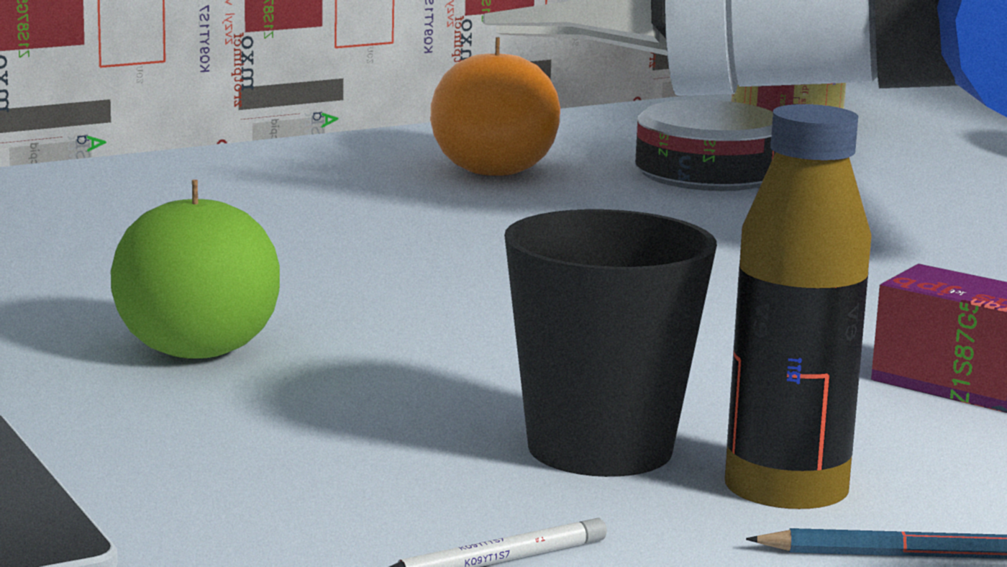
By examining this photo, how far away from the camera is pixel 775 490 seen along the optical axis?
2.540 feet

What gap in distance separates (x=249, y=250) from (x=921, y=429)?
0.931ft

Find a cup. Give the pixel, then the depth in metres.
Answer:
(605, 334), 0.773 metres

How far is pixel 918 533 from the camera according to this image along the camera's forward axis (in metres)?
0.739

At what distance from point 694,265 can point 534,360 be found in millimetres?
70

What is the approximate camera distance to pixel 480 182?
1.202 metres

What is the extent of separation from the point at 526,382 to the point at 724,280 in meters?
0.259

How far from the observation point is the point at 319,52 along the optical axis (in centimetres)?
155.8

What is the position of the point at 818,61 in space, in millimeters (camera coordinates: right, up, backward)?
(150, 106, -1015)

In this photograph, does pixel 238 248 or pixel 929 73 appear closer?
pixel 238 248

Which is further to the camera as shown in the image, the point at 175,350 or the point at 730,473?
the point at 175,350

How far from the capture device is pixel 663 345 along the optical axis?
78.1cm

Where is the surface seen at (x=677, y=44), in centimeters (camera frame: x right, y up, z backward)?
(8.3, 11.4, -101.7)

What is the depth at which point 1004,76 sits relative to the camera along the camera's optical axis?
972mm

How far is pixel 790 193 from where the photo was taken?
749 millimetres

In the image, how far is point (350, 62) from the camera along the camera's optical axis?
5.161 ft

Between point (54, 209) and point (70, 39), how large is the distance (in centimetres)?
36.3

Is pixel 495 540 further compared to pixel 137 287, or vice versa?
pixel 137 287
